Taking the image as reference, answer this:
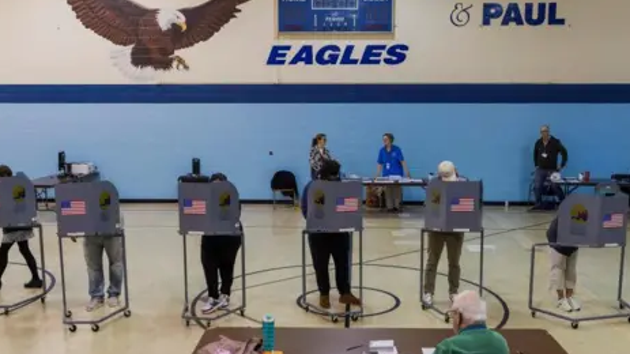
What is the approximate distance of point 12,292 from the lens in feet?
22.1

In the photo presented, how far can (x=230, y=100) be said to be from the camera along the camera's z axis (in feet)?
41.1

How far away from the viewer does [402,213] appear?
1167 cm

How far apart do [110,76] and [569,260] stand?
32.5 ft

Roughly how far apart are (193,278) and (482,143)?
7323 mm

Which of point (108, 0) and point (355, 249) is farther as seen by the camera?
point (108, 0)

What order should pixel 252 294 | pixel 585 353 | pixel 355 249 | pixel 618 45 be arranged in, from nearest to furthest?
pixel 585 353 → pixel 252 294 → pixel 355 249 → pixel 618 45

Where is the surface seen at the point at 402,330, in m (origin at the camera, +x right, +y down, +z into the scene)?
(0.54, 0.95, 3.72)

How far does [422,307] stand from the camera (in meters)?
6.12

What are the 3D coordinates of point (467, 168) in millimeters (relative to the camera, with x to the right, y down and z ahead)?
(3177, -183, 12508)

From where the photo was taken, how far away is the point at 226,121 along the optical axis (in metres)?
12.6

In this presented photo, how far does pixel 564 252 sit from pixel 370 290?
2.11 m

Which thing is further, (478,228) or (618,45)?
(618,45)

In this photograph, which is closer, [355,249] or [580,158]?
[355,249]

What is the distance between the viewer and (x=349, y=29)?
12.2 m

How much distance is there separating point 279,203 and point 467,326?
10119mm

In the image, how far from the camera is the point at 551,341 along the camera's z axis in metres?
3.50

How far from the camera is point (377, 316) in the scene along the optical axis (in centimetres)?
590

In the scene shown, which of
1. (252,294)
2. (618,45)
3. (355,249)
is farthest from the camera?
(618,45)

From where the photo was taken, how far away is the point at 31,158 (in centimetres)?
1295

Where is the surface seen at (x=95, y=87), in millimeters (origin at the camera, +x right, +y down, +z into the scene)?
(-4459, -1811, 12612)

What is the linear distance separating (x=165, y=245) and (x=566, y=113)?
8258mm

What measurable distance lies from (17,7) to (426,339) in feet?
39.3
